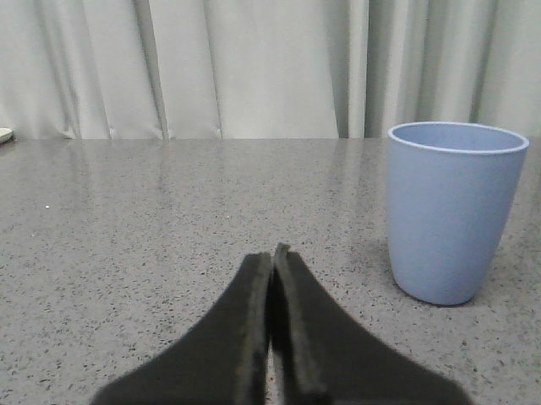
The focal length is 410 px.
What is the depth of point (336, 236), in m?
0.356
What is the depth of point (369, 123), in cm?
71.6
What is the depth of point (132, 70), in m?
0.640
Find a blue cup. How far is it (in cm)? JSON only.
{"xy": [453, 211], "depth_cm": 23.4}
